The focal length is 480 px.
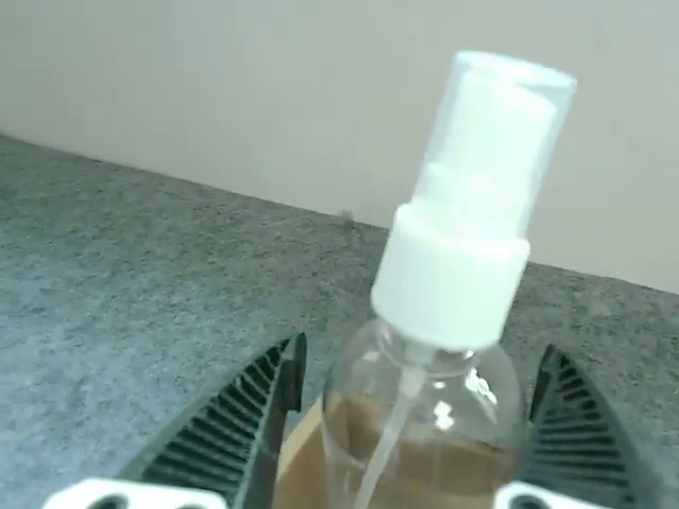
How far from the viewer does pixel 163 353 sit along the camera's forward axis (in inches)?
8.74

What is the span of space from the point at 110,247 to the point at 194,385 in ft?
0.442

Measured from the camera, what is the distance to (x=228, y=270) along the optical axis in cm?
27.5

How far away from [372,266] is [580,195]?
11.6 cm

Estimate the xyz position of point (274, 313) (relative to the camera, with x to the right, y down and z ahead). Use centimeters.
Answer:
(-3.9, 3.0, 24.4)

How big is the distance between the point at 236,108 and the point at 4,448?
0.753 feet

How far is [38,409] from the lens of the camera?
0.645 ft

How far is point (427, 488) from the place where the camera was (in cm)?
9.2

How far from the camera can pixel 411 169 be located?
0.286 m

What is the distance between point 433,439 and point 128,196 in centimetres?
32.6

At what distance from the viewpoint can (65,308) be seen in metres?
0.249

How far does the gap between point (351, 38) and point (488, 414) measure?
0.749 feet

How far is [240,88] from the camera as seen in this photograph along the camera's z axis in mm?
313

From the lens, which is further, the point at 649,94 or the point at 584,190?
the point at 584,190

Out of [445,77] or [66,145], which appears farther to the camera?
[66,145]

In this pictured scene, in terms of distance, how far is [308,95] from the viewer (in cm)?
29.3

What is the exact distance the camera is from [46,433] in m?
0.187

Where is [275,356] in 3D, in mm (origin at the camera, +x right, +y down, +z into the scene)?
(-18, 24, 112)

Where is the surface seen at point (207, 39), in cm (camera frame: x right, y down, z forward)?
(-9.1, -13.7, 30.5)

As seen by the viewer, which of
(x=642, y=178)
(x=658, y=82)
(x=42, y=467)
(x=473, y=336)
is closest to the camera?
(x=473, y=336)

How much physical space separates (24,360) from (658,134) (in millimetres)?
308

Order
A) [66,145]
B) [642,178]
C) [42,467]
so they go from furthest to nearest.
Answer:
[66,145]
[642,178]
[42,467]

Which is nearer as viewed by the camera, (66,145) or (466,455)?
(466,455)
